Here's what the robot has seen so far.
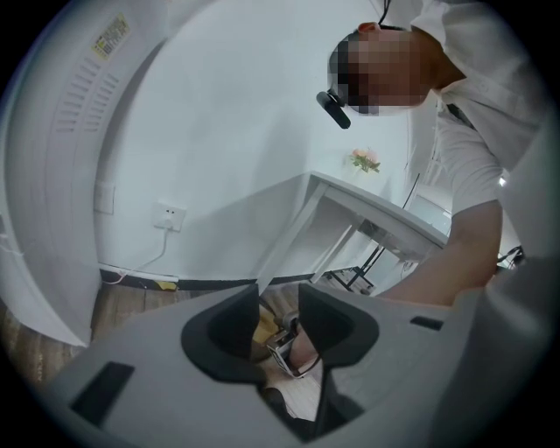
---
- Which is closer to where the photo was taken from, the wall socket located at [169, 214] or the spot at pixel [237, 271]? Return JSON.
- {"estimate": "wall socket located at [169, 214]"}
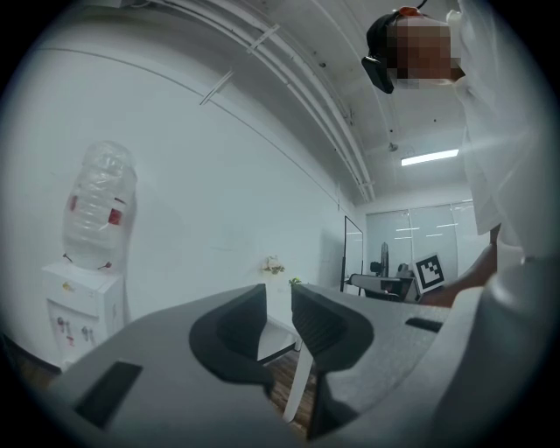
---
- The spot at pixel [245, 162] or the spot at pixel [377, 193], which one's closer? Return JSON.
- {"estimate": "spot at pixel [245, 162]"}
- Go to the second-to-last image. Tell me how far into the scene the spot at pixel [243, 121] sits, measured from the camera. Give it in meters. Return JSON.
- {"estimate_m": 0.332}
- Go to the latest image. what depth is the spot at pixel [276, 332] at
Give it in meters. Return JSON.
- {"estimate_m": 1.070}
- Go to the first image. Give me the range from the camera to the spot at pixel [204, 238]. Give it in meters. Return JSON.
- {"estimate_m": 0.449}
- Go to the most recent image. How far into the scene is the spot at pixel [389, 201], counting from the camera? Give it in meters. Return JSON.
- {"estimate_m": 3.037}
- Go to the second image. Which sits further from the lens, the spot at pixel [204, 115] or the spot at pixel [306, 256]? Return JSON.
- {"estimate": "spot at pixel [306, 256]"}
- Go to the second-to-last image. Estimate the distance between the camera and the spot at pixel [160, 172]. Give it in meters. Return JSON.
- {"estimate_m": 0.274}
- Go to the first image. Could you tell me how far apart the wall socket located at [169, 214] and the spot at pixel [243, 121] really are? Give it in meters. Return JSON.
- {"estimate_m": 0.356}
